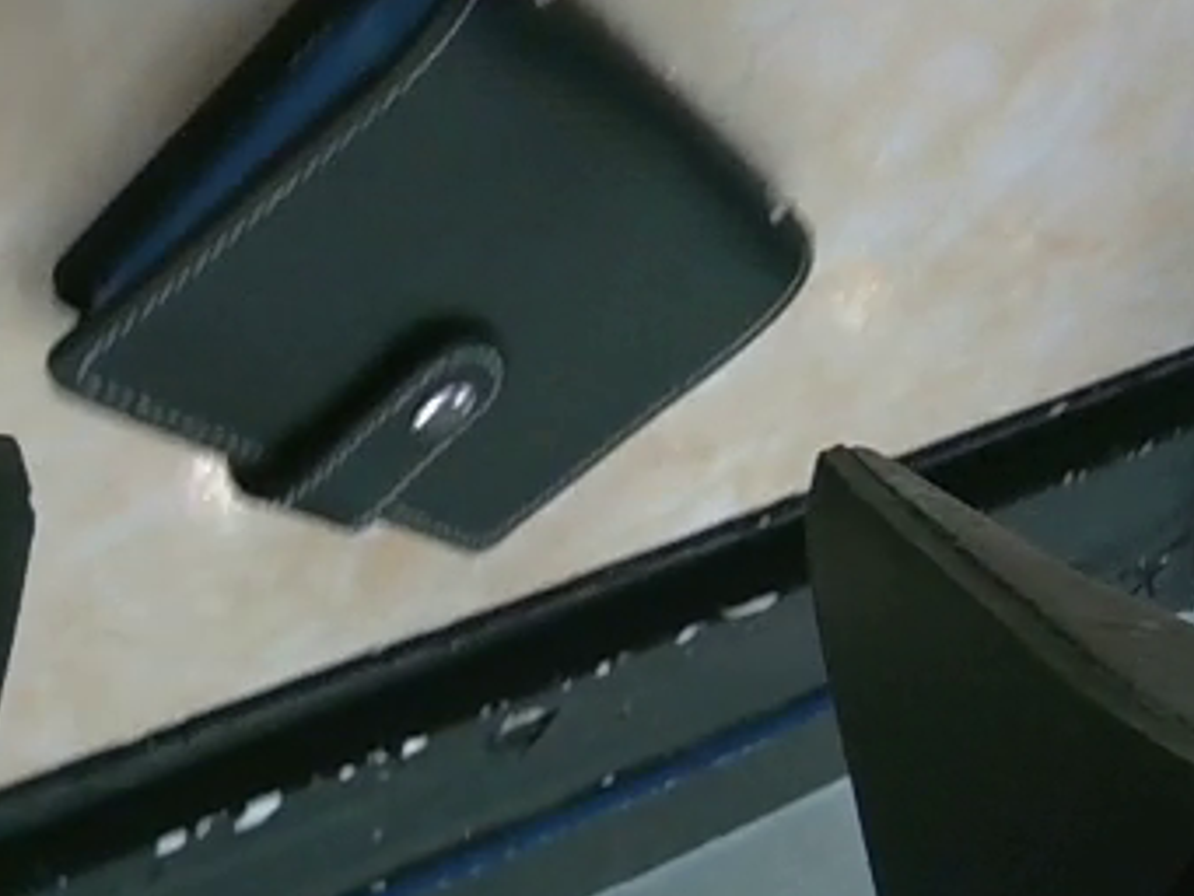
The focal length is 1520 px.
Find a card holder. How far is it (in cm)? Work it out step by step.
Position in the image: (439, 253)
Edges: (239, 484), (630, 54)
Size in the image = √((630 - 239)² + (484 - 54)²) = 581 px
Actual size ≈ 8.1 cm
Depth = focal length × actual size / size in the image = 1520 × 8.1 / 581 = 21.2 cm
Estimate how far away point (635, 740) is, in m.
0.375
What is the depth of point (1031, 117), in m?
0.276
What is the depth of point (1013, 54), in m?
0.259
